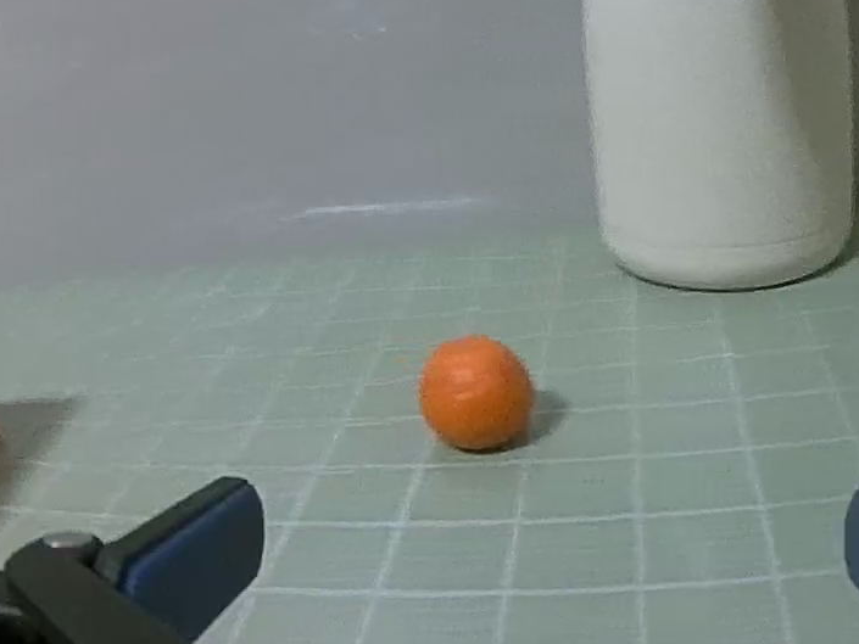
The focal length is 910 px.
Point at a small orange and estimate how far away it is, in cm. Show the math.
Location: (473, 390)
Edge pixels: (461, 337), (489, 449)
Span in pixels = √((489 - 461)² + (449 - 337)²) = 115 px
True span ≈ 4.0 cm
Depth = focal length · true span / span in pixels = 910 · 4.0 / 115 = 31.7 cm
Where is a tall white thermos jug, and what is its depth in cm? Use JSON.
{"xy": [717, 27], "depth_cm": 37.6}
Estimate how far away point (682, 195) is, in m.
0.412
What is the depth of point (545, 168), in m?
0.549
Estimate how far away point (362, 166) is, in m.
0.561
